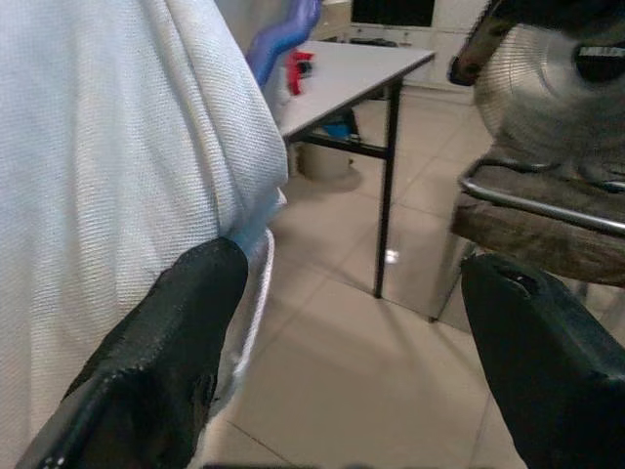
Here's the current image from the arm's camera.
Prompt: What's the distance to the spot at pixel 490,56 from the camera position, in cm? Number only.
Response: 17.1

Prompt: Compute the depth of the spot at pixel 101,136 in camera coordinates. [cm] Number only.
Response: 9.1

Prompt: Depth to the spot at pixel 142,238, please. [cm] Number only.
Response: 8.9

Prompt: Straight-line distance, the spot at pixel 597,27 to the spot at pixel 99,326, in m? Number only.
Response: 0.164

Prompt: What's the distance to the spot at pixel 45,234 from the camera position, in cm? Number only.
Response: 8.8

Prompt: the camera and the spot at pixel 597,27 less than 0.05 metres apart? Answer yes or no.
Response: No

